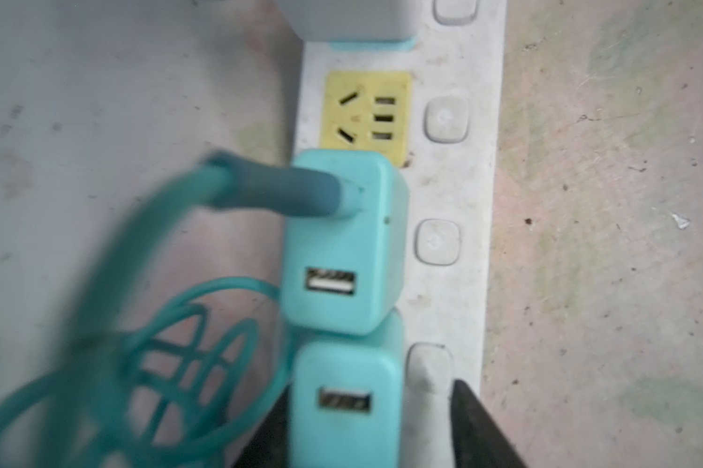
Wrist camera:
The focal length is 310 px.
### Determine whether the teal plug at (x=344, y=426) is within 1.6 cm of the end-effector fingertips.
No

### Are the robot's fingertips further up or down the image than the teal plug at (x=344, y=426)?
Up

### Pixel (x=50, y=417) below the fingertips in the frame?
Yes

